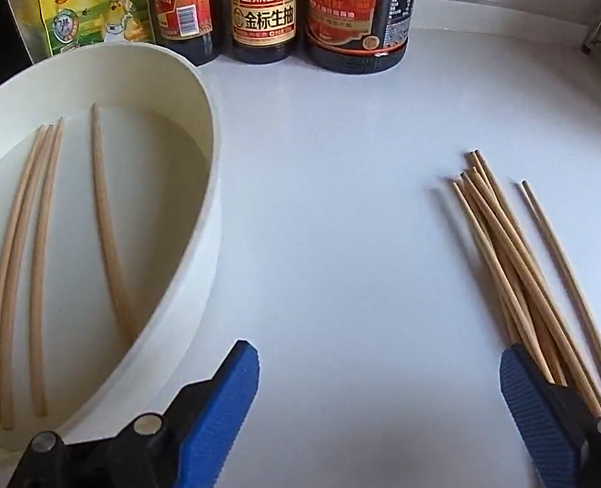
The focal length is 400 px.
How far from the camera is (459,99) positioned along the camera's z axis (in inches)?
12.70

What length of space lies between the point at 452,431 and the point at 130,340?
0.181 m

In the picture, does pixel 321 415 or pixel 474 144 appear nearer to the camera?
pixel 321 415

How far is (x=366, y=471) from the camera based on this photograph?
180 mm

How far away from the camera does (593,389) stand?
18.0 centimetres

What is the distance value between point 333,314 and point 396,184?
10.8 cm

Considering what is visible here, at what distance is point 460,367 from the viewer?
205 mm

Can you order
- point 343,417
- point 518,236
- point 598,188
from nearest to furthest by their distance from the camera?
point 343,417, point 518,236, point 598,188

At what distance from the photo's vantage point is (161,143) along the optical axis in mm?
268

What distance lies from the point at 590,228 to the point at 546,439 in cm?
25.3

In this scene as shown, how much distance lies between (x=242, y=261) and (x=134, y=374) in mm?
118

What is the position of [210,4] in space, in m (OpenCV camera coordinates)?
(-0.091, -0.212, 0.304)

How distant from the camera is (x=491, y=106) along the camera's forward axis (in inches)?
12.58

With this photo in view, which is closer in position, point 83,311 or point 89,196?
point 83,311

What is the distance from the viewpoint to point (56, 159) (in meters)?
0.267

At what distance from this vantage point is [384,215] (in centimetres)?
26.0

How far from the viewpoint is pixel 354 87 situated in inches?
12.99

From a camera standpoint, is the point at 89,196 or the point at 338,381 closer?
the point at 338,381

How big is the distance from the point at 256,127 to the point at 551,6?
1.310 feet

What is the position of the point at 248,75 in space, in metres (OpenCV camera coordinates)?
(-0.053, -0.155, 0.345)

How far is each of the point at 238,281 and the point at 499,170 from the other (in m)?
0.213

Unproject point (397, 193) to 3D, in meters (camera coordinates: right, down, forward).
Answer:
(0.067, -0.036, 0.269)

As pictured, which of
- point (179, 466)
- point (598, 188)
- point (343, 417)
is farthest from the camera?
point (598, 188)
